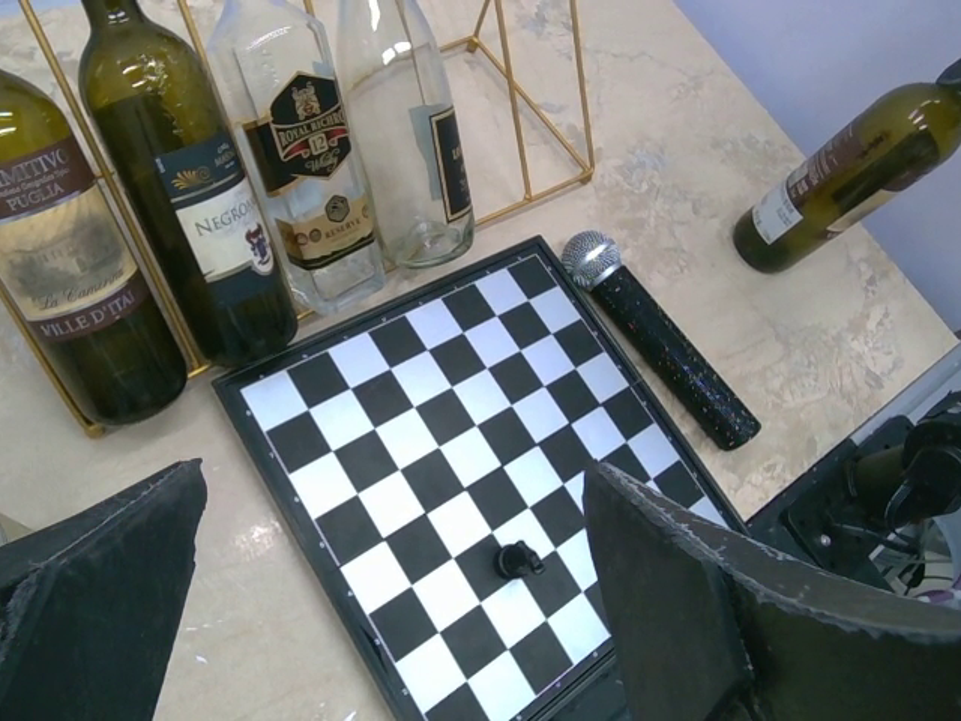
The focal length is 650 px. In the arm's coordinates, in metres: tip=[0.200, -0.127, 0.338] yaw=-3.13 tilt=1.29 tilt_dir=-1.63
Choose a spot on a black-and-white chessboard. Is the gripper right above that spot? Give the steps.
Black-and-white chessboard: at (428, 421)
Where the gripper would land: (296, 599)
Error right in the image ≈ 0.087 m
Error up in the image ≈ 0.128 m
Image right, in the arm's axes = (cos(yaw), sin(yaw)) = (cos(-3.13), sin(-3.13)) = (-1.000, -0.012)
Image up, in the arm's axes = (-sin(yaw), cos(yaw)) = (0.012, -1.000)
Move = error right × image right + error up × image up = 0.087 × (-1.000, -0.012) + 0.128 × (0.012, -1.000) = (-0.085, -0.129) m
New position = tip + move = (0.200, -0.127) + (-0.085, -0.129) = (0.115, -0.256) m
Length of the move = √((-0.085)² + (-0.129)²) = 0.154 m
Lined up (within 0.02 m)? 0.154 ≥ 0.02, so no
